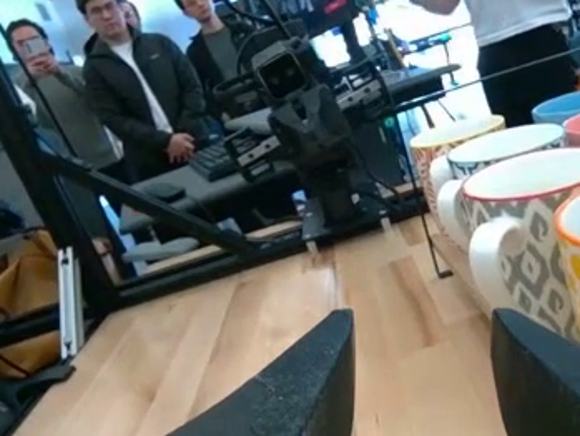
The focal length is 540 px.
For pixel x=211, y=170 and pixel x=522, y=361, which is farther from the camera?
Pixel x=211, y=170.

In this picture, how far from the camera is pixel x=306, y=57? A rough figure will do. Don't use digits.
Fifty-eight centimetres.

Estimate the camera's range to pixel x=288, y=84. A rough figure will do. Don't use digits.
Fifty-nine centimetres.

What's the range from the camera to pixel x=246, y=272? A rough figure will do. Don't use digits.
Seventy-seven centimetres.

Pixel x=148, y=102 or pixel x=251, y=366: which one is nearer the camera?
Pixel x=251, y=366.

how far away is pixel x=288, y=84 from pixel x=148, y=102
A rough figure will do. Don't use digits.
Two hundred seventeen centimetres.

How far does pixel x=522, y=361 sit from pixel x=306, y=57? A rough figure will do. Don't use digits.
Fifty-four centimetres.

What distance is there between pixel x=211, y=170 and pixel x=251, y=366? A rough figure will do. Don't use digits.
Seventy-five centimetres.

